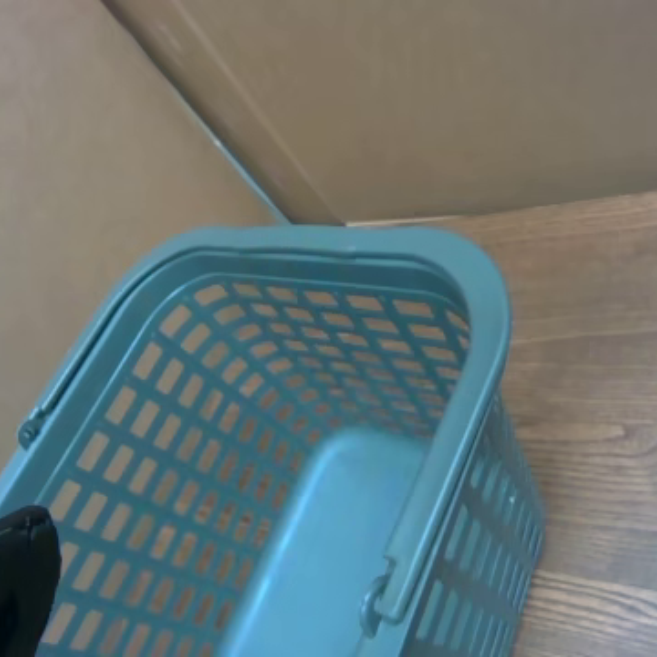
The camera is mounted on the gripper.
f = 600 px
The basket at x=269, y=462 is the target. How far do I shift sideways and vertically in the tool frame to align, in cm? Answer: left 7.9 cm, down 26.6 cm
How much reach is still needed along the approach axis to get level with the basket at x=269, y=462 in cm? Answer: 35.1 cm
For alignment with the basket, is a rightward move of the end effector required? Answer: no
